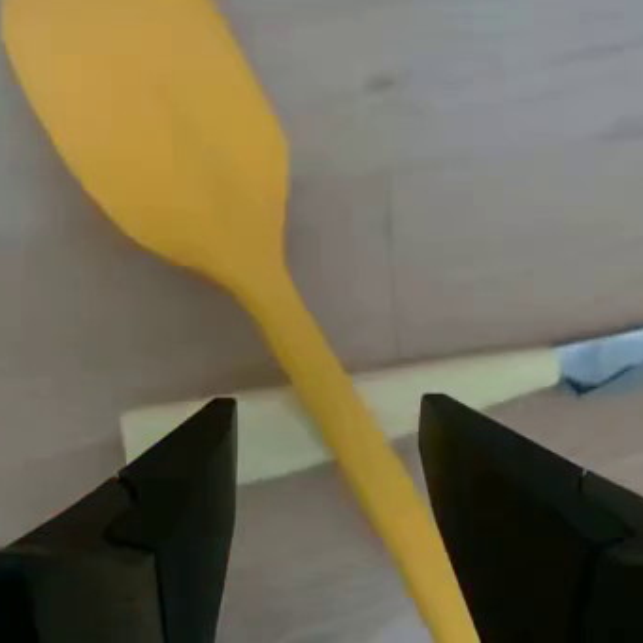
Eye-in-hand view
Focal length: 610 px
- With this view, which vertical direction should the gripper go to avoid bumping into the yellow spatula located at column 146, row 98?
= down
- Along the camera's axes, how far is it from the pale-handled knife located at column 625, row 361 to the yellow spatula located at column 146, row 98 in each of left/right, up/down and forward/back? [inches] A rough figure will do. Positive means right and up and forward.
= -5, 2, -2
